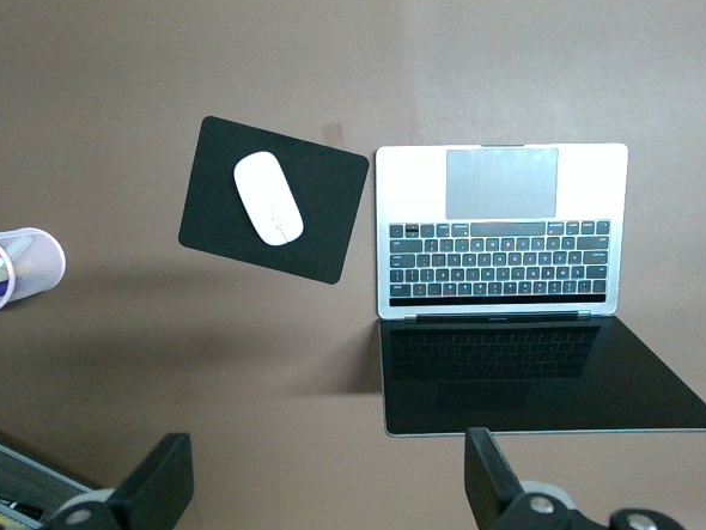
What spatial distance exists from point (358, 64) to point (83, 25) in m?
0.325

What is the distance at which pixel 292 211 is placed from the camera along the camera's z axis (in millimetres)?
554

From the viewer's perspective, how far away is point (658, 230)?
0.566 meters

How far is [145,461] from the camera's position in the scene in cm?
12.9

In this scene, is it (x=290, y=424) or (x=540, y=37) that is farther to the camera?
(x=290, y=424)

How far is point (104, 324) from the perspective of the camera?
23.54 inches

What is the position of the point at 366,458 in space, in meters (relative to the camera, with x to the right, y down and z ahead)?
(0.018, 0.260, 0.620)

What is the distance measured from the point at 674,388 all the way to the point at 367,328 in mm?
332

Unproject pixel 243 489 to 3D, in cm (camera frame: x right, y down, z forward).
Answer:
(-14.9, 30.6, 62.9)

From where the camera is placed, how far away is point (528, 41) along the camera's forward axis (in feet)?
1.758

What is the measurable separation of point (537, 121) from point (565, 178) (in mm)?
77

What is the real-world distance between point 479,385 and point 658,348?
1.000ft

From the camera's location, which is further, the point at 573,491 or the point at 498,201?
the point at 573,491

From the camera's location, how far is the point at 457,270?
22.57 inches

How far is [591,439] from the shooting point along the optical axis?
61.1cm

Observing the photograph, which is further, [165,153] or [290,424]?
[290,424]

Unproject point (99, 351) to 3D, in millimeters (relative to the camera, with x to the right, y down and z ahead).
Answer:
(-329, 112, 603)

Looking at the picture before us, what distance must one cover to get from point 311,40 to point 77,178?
1.088 feet

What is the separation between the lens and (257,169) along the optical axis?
0.549 meters

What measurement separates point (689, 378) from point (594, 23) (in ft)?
1.524

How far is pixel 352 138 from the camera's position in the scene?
1.827ft
